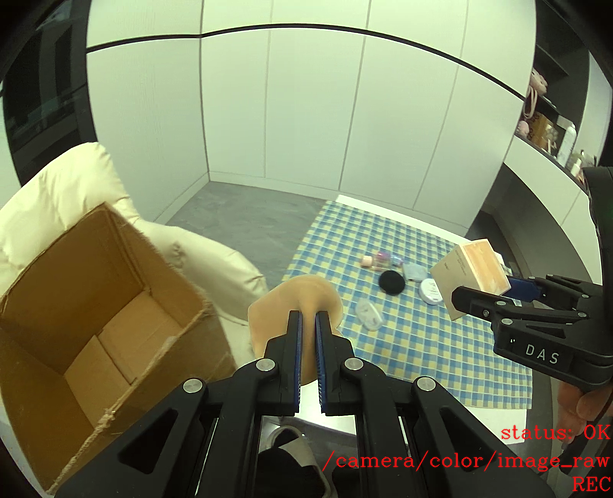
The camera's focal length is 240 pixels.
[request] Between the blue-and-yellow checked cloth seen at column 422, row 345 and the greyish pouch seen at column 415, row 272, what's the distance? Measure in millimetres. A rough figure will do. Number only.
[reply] 153
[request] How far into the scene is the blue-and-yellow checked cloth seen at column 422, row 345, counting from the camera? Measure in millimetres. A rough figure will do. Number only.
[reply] 339
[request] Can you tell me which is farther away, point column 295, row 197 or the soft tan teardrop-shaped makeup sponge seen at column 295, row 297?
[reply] point column 295, row 197
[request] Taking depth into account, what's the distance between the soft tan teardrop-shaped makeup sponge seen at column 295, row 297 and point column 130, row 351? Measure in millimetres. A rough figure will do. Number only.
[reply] 375
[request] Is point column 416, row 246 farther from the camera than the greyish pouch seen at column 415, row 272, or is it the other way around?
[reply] point column 416, row 246
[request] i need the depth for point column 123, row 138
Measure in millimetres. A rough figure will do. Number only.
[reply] 674
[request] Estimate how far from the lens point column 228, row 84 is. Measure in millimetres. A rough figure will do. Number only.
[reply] 960
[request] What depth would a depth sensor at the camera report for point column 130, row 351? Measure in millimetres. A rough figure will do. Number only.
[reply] 308
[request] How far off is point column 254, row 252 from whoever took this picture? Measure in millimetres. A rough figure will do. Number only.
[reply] 1078
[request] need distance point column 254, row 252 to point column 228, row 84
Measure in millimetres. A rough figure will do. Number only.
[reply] 934
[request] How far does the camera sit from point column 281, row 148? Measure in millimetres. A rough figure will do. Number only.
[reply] 1208
